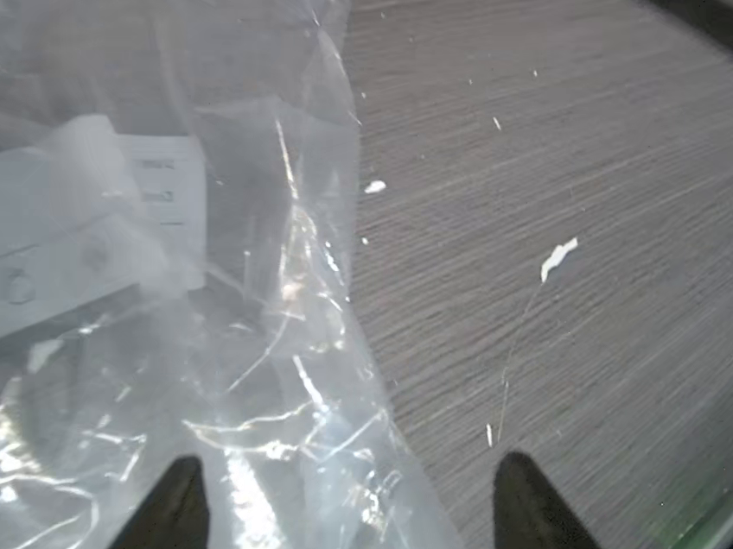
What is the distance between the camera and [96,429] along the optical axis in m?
0.191

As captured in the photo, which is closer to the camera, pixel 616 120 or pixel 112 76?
pixel 112 76

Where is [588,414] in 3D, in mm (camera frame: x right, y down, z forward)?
(107, 60, 305)

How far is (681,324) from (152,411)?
0.956 ft

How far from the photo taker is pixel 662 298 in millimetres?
341

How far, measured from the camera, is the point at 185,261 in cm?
20.6

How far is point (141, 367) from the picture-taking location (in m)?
0.198

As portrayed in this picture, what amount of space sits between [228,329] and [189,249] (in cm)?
3.1

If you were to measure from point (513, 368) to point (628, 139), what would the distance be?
0.151 meters

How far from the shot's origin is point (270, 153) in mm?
223

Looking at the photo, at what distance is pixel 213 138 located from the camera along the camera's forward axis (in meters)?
0.211

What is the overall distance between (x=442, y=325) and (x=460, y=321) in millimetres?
11

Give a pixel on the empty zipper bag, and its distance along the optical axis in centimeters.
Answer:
(34,22), 17.9 centimeters

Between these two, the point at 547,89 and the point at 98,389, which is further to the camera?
the point at 547,89

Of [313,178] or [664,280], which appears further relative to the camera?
[664,280]

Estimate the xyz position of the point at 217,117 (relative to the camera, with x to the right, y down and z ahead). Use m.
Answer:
(-0.057, -0.057, 0.212)

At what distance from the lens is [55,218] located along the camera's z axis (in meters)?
0.184

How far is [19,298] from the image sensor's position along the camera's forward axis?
0.179 metres
